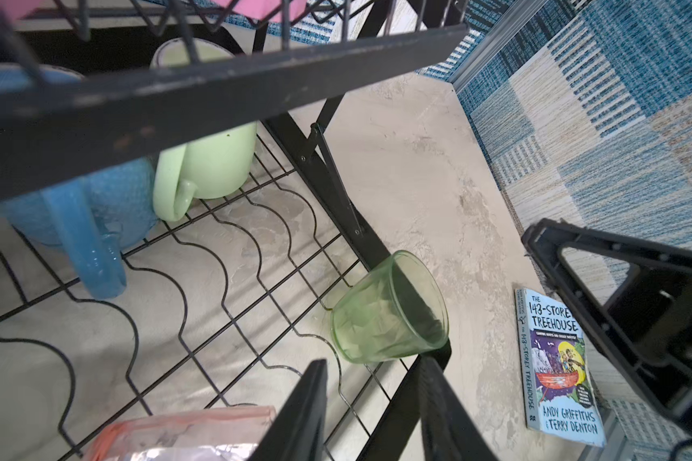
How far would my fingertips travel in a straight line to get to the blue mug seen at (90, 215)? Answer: roughly 17.2 cm
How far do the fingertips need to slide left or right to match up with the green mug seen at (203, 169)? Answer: 13.4 cm left
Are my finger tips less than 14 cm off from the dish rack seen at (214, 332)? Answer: no
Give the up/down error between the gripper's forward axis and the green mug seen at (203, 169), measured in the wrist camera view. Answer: 2.6 cm up
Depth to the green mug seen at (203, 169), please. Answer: roughly 21.2 cm
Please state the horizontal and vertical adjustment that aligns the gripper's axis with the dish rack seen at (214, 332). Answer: 13.3 cm left, 9.2 cm down
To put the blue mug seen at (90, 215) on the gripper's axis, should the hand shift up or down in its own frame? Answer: up
